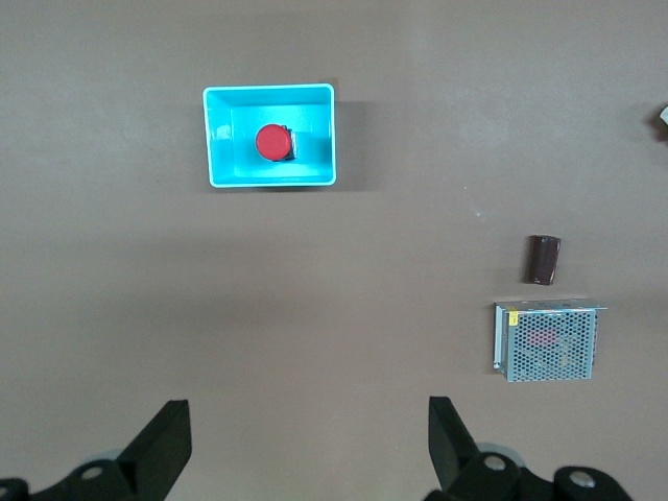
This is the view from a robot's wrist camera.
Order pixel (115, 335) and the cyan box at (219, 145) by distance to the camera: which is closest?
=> The cyan box at (219, 145)
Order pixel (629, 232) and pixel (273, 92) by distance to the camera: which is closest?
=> Pixel (273, 92)
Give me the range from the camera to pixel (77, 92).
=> 51.2cm
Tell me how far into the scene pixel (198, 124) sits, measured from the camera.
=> 51.5cm
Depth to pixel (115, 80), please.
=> 50.8cm
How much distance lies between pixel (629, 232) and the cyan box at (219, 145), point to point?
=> 53.2cm
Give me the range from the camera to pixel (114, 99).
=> 51.2cm
